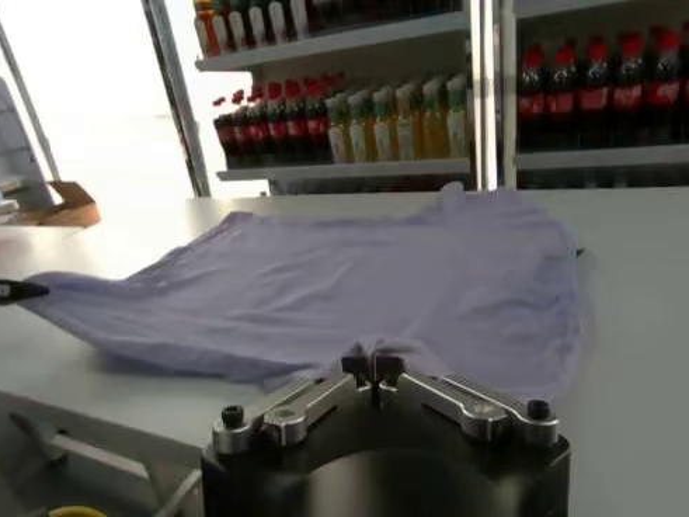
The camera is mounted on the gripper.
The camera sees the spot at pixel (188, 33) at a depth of 7.2 ft.
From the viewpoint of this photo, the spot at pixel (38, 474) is 4.4 ft away.
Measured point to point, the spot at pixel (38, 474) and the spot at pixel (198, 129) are 5.4 ft apart.
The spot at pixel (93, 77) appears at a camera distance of 8.4 ft.
